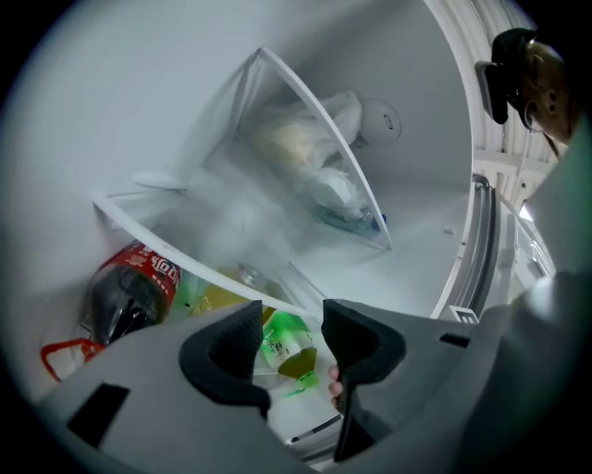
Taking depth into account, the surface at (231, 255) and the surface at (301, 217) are 0.258 metres apart.
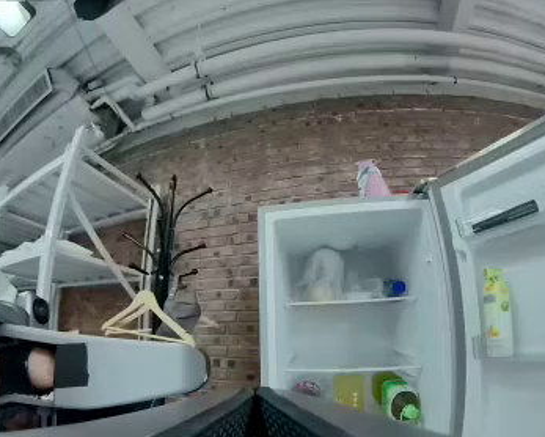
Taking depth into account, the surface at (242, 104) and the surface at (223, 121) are 0.181 metres apart.
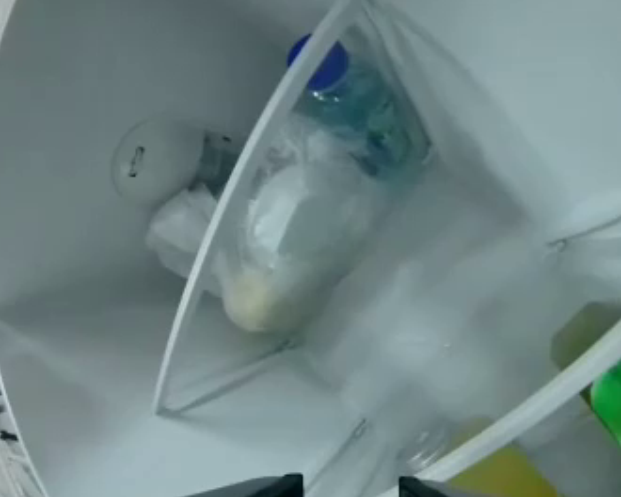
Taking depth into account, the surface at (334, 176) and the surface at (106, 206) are 0.274 metres apart.
